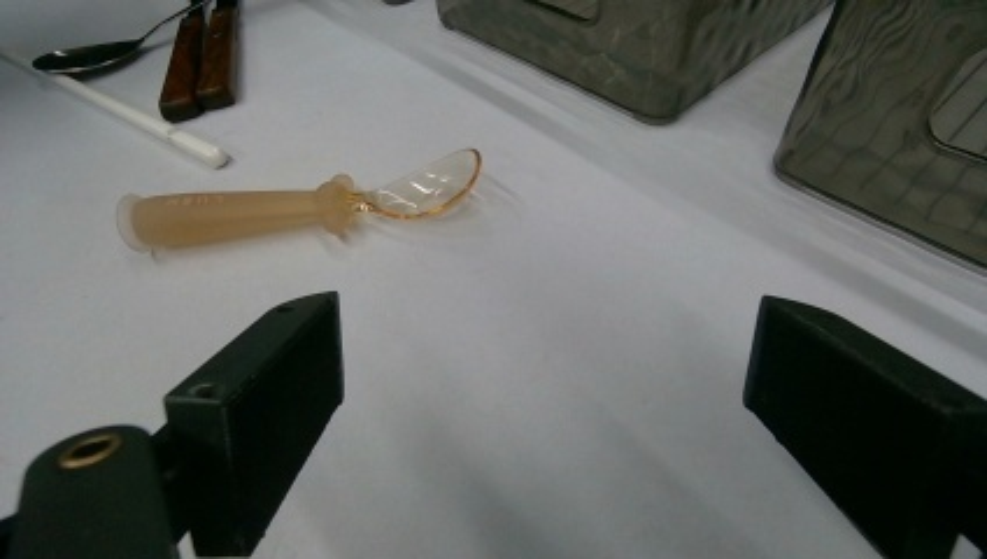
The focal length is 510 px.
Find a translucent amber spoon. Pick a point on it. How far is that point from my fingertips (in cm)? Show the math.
Where the fingertips would meet: pixel (532, 318), depth ≈ 11.2 cm
Translucent amber spoon: pixel (194, 217), depth ≈ 17.8 cm
Ahead = object depth − fingertip depth = 17.8 − 11.2 = 6.6 cm
Right of the fingertips ≈ -11.4 cm
Down from the fingertips ≈ -3.1 cm
Distance = √(ahead² + right² + down²) = √(6.6² + (-11.4)² + (-3.1)²) = 13.5 cm
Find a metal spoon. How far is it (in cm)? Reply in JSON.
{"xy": [84, 59], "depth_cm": 27.4}
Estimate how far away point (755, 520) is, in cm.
11.4
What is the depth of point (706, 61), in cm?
19.5
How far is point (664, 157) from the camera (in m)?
0.191
